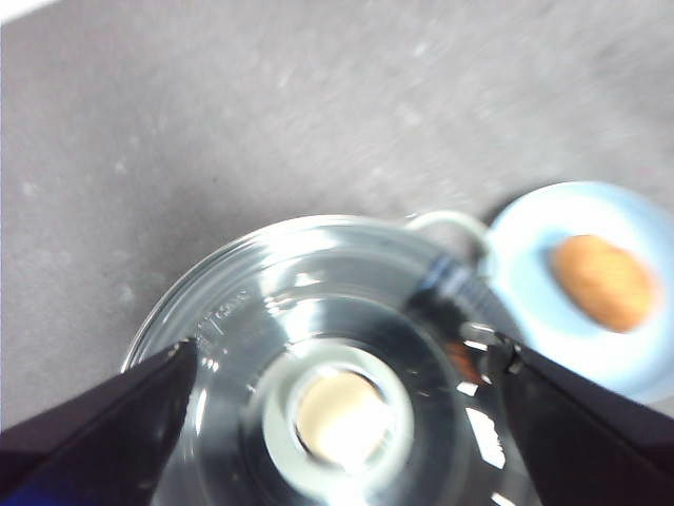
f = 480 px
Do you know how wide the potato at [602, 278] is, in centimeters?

5.8

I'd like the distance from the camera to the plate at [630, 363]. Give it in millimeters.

417

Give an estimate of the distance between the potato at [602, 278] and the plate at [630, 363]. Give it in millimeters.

88

